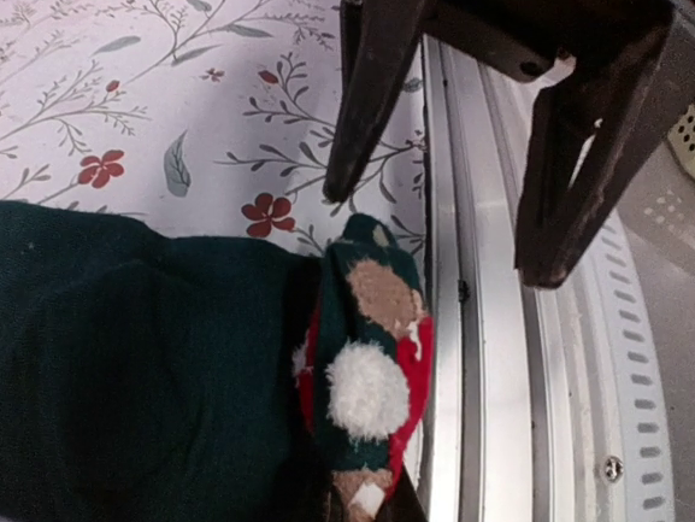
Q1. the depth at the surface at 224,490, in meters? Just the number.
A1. 0.080

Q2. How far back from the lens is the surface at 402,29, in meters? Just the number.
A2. 0.068

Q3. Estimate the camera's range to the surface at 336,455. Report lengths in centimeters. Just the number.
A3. 7.2

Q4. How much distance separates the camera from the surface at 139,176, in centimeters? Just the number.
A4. 12.7

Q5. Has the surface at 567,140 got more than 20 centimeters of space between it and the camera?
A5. nope

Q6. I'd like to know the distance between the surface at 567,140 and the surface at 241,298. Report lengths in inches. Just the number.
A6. 4.3

